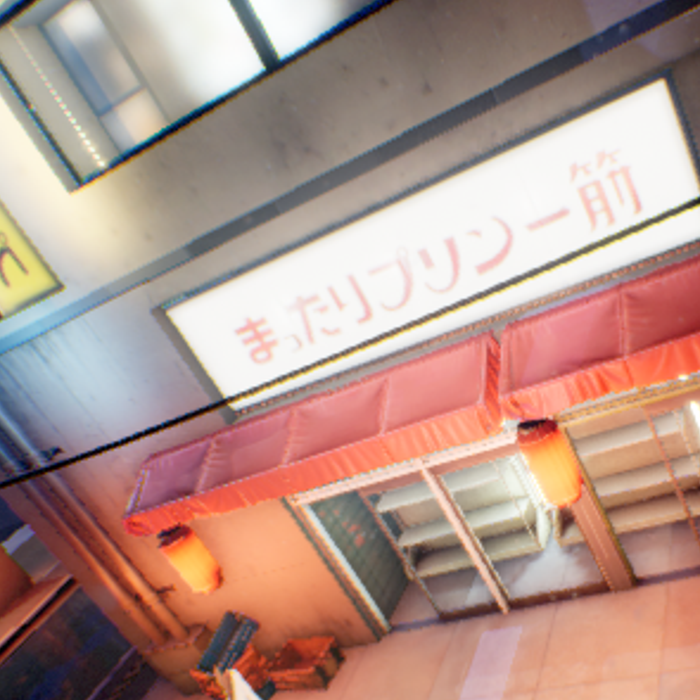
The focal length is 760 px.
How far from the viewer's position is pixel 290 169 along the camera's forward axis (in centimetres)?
802

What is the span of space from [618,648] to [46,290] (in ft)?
25.1

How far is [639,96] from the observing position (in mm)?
6577

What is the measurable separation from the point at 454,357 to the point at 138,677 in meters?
9.39

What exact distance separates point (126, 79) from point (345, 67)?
3249 millimetres

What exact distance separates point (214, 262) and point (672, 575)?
6.39 metres

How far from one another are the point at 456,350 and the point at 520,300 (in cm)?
84

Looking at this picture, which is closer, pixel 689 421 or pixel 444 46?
pixel 444 46

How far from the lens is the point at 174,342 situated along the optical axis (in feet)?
31.6

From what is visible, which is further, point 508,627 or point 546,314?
point 508,627

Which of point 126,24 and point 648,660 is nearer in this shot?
point 648,660

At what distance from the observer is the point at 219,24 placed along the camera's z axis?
29.0 feet

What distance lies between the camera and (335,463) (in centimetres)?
815

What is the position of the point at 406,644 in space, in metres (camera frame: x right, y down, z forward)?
(0.80, 4.11, 10.17)

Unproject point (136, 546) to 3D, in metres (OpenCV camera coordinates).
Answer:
(-3.00, 2.94, 11.61)

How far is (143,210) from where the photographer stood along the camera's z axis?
893 centimetres

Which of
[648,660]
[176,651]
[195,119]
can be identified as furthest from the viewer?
[176,651]

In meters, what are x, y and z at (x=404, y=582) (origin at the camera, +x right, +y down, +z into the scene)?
(0.87, 3.65, 11.54)

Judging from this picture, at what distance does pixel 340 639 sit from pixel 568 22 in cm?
845

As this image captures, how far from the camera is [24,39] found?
31.4 feet

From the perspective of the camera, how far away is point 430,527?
11.5m

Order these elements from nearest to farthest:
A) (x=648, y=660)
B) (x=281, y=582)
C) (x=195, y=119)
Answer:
(x=648, y=660)
(x=195, y=119)
(x=281, y=582)

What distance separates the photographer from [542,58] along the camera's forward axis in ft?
21.7
